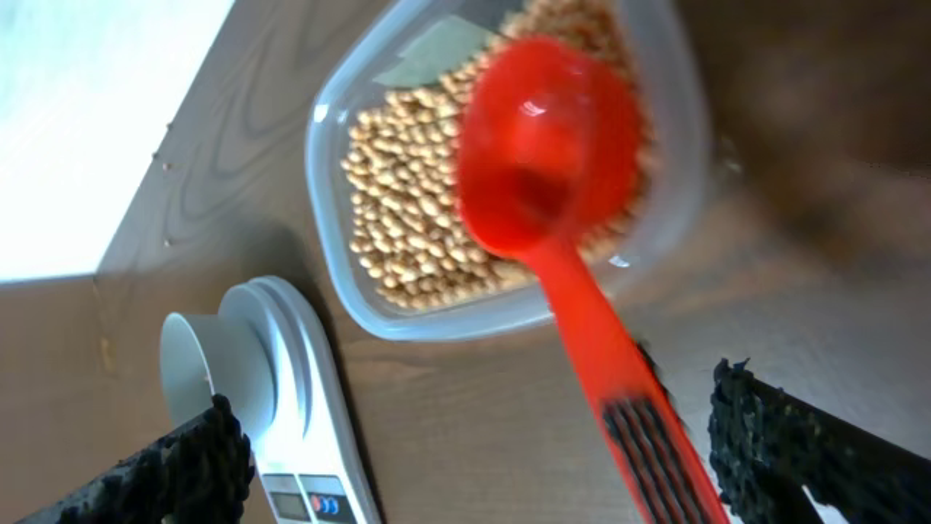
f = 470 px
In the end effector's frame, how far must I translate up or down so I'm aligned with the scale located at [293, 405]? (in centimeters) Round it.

16 cm down

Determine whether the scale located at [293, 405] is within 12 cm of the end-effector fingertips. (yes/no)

no

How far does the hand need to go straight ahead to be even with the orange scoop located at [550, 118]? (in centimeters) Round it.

about 8 cm

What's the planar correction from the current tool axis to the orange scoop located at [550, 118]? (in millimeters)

27 mm right; 51 mm up

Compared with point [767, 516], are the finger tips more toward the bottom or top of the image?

top

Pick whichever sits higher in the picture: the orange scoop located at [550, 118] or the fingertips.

the orange scoop located at [550, 118]

